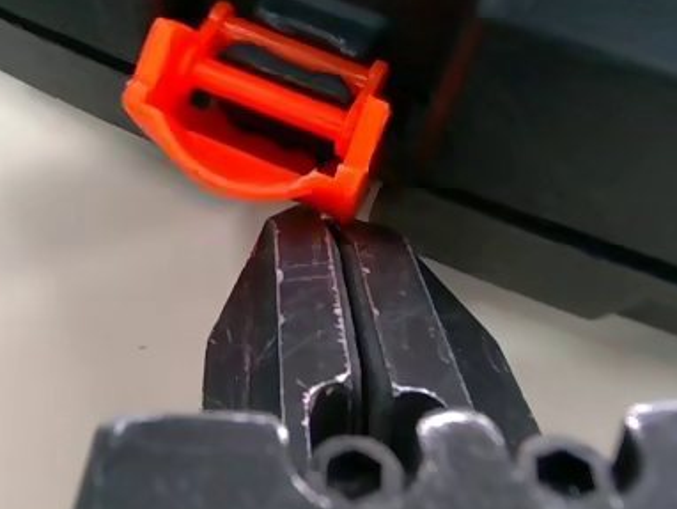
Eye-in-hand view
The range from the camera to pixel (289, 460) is 5 centimetres.
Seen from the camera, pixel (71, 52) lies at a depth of 10 centimetres.
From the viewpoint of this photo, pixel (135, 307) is 11 centimetres away.
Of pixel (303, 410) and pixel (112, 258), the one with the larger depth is pixel (112, 258).
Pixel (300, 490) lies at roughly 5 centimetres from the camera.
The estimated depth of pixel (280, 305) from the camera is 7 centimetres.
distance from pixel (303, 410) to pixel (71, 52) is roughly 7 centimetres
